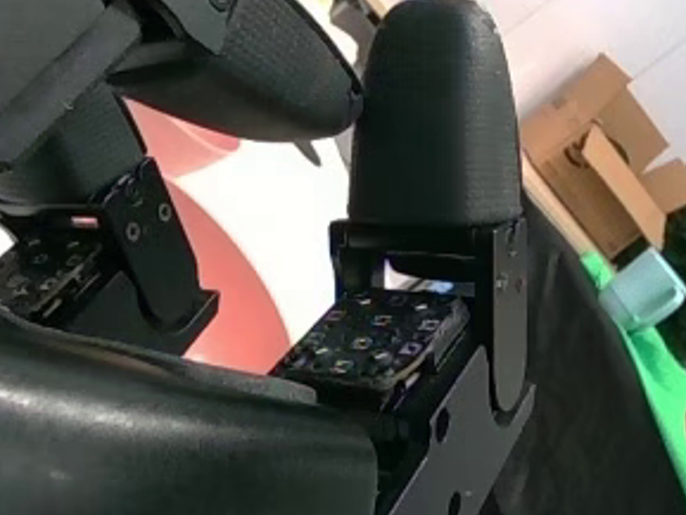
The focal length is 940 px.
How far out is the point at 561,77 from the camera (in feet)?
8.27

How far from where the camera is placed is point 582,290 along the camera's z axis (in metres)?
1.17

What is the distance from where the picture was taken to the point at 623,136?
8.003 ft

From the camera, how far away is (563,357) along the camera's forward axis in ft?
3.74

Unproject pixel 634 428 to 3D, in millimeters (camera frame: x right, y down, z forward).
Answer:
(330, 193, 1047)

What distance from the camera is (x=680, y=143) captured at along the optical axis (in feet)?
8.70

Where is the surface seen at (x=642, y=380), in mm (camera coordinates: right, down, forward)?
(346, 142, 1069)

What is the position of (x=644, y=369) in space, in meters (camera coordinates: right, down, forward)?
(0.360, 0.133, 1.105)

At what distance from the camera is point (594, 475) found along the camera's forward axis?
3.457 ft

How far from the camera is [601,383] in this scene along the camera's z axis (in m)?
1.10

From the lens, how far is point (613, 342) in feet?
3.63

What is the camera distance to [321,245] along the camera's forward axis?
743 millimetres
